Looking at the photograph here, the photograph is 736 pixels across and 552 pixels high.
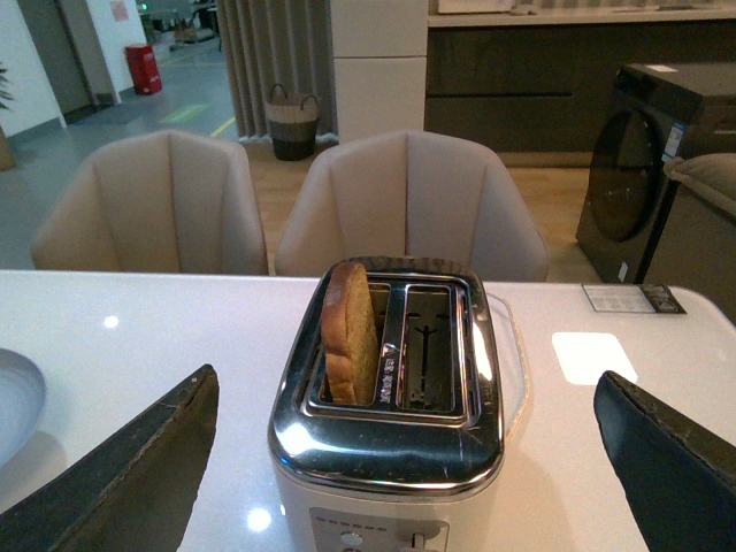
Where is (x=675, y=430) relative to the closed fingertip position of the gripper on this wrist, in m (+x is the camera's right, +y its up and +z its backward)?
(0.045, -0.003, 0.022)

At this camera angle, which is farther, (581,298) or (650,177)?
(650,177)

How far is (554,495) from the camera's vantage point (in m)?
0.442

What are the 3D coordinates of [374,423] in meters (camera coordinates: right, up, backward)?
(0.004, -0.087, -0.280)

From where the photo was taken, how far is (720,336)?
0.640 metres

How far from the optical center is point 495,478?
10.48 inches

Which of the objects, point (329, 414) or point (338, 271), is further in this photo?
point (338, 271)

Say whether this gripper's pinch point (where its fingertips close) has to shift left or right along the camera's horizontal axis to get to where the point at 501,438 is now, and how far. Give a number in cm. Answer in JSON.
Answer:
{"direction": "right", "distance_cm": 7.3}

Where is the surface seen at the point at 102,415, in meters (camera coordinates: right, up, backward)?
(-0.307, -0.156, -0.527)

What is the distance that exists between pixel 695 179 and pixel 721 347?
38.35 inches

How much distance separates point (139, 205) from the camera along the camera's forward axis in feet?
3.145

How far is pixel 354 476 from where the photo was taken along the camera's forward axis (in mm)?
258

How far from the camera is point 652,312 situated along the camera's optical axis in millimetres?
676

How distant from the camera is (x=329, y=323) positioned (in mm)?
309

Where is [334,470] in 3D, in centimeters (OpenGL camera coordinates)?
(-1.9, -10.8, -26.0)

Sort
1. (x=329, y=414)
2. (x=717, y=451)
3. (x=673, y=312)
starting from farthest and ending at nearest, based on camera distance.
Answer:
(x=673, y=312) > (x=329, y=414) > (x=717, y=451)

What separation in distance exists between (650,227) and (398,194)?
1.260 metres

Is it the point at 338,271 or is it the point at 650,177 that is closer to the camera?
the point at 338,271

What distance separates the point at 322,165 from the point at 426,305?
53.6cm

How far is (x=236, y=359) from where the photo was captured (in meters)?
0.613

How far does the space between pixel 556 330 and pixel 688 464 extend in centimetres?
61.4

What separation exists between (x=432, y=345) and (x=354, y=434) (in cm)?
18.0

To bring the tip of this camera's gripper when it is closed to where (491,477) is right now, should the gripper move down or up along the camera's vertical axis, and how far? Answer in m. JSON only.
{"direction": "down", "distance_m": 0.091}

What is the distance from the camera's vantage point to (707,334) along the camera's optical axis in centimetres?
64.2

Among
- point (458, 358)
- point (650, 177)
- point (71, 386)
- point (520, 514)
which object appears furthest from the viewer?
point (650, 177)

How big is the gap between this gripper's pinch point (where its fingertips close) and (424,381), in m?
0.346

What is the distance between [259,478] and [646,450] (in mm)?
446
